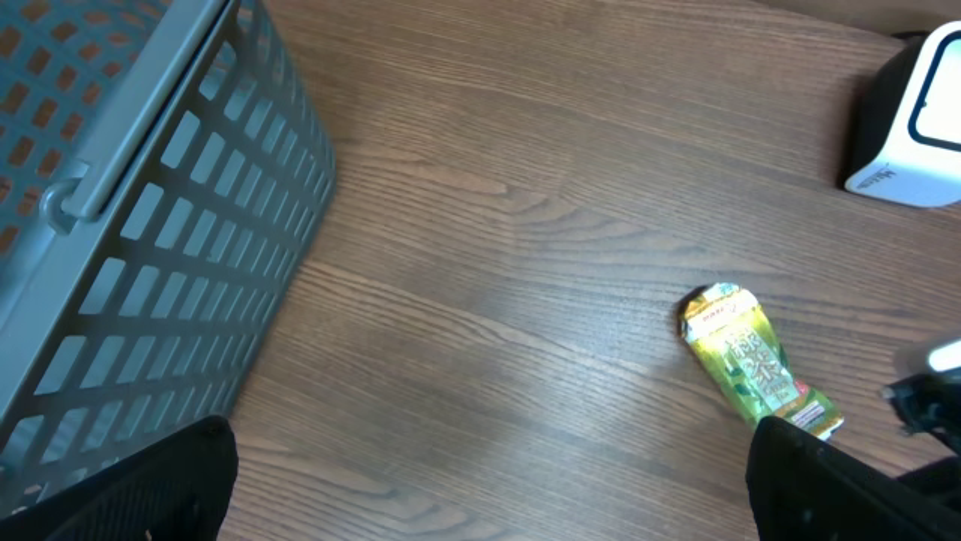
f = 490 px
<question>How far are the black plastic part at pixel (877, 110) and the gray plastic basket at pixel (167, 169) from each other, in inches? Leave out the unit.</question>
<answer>20.7</answer>
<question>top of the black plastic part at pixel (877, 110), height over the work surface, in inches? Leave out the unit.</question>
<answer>2.9</answer>
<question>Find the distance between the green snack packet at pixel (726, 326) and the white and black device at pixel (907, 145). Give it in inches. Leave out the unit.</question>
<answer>7.9</answer>
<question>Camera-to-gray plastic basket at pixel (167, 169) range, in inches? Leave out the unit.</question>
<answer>8.5</answer>
